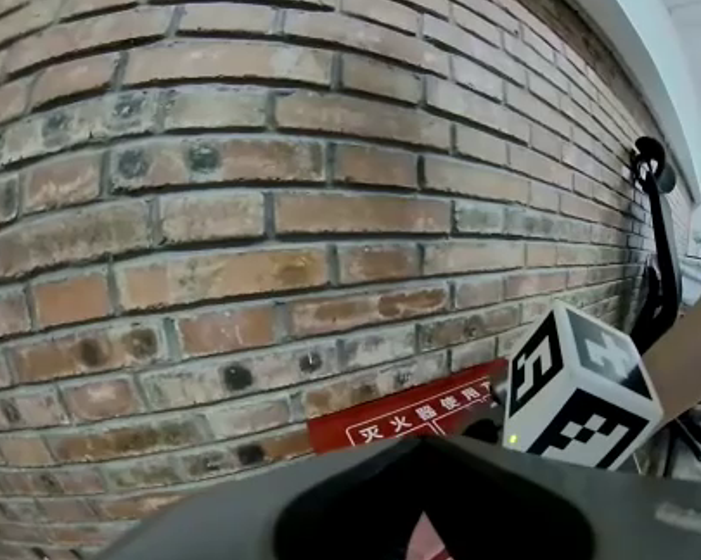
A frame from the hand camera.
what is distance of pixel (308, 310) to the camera 31.5 centimeters.
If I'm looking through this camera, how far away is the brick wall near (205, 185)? 26.5 centimeters.
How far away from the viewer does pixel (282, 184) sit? 28.9 centimeters.
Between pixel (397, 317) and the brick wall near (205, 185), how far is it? 27.9 centimeters.
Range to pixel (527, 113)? 38.2 centimeters.
